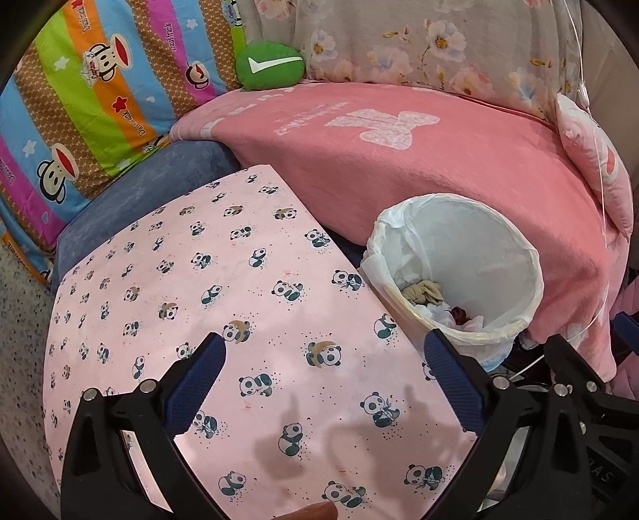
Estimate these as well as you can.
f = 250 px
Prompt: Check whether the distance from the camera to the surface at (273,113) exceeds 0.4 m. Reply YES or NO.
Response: YES

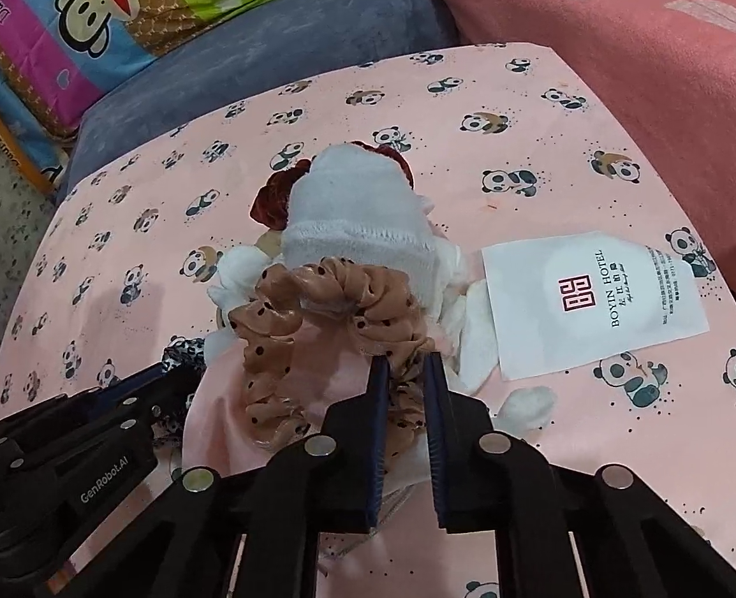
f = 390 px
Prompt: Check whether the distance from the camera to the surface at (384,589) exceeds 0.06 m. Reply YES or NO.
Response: YES

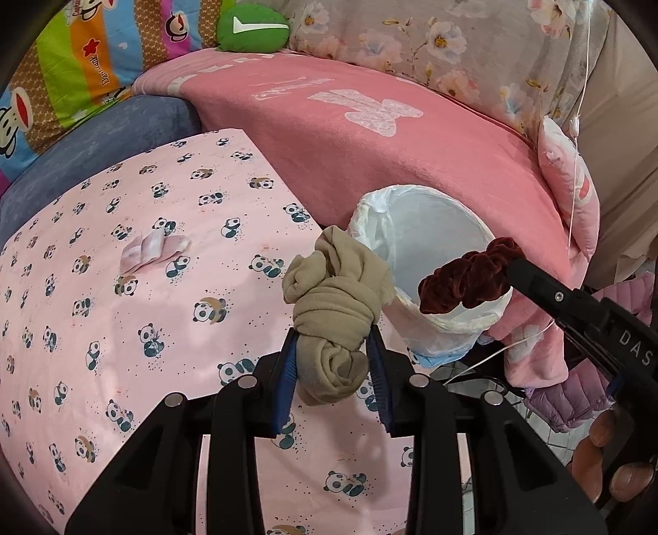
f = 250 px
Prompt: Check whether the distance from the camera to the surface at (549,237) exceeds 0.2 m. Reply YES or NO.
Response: YES

